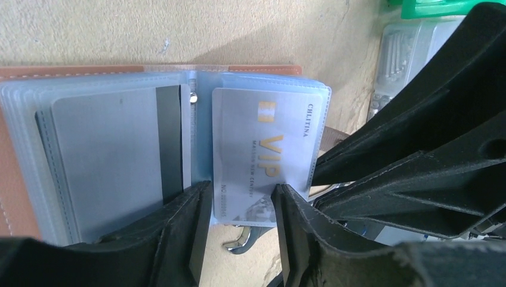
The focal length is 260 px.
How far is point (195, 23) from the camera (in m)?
0.122
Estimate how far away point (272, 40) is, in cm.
15.8
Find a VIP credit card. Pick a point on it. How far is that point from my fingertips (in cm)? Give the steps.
Where the fingertips would meet: at (243, 187), depth ≈ 14.8 cm
VIP credit card: at (266, 122), depth ≈ 12.6 cm
Ahead = object depth - fingertip depth = 12.6 - 14.8 = -2.2 cm
Right of the fingertips ≈ 1.2 cm
Down from the fingertips ≈ -3.5 cm
Distance = √(ahead² + right² + down²) = √((-2.2)² + 1.2² + (-3.5)²) = 4.3 cm
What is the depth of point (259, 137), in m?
0.130
